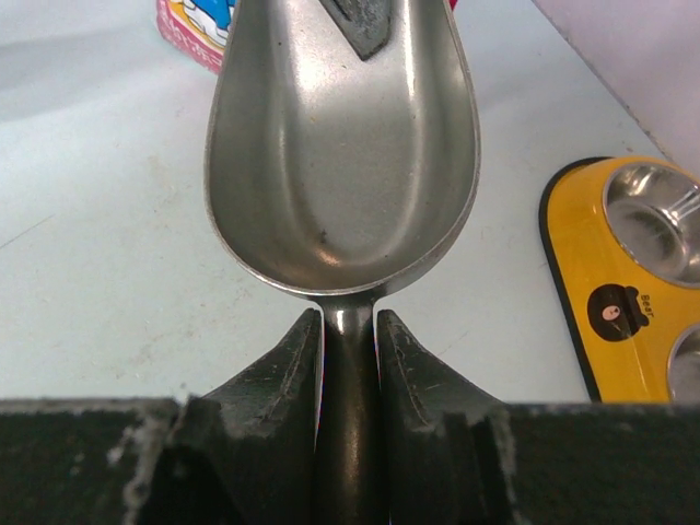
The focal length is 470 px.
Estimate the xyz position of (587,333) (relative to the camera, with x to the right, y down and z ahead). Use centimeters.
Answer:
(21.3, 6.3, 41.9)

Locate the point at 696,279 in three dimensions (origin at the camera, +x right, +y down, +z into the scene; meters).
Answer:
(0.327, 0.016, 0.441)

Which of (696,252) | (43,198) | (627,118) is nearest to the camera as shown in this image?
(43,198)

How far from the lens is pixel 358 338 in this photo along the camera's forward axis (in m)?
0.12

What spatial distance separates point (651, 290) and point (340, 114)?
1.224 ft

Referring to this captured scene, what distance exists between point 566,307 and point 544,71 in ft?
1.03

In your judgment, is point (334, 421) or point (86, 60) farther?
point (86, 60)

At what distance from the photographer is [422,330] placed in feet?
1.34

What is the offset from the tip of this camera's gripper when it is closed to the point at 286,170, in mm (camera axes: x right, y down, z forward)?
(-21, -49, 9)

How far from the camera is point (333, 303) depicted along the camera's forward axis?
0.13 meters

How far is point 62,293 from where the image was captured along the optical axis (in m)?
0.37

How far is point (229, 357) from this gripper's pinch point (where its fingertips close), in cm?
24.8

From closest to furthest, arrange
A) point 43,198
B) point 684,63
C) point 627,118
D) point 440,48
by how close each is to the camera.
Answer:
point 440,48 < point 43,198 < point 684,63 < point 627,118

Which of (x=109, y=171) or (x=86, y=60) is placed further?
(x=86, y=60)

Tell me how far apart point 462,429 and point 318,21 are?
0.514 ft

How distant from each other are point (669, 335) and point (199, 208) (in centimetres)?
42.1

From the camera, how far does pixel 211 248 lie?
1.335 ft

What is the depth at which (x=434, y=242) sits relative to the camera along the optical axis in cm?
13.4

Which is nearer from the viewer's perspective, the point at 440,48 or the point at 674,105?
the point at 440,48

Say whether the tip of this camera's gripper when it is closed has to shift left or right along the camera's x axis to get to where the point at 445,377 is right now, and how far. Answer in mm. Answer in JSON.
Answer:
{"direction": "right", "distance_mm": 19}

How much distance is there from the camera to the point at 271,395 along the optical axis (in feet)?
0.27

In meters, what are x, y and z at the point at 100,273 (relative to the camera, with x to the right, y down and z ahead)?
(-0.203, 0.009, 0.381)

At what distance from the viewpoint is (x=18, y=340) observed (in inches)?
13.76

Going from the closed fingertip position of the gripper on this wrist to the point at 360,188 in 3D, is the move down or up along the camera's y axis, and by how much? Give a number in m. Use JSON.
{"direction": "up", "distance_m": 0.042}

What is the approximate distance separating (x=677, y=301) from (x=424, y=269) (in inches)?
15.32

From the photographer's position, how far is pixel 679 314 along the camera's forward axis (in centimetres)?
40.5

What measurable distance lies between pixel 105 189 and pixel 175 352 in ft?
0.54
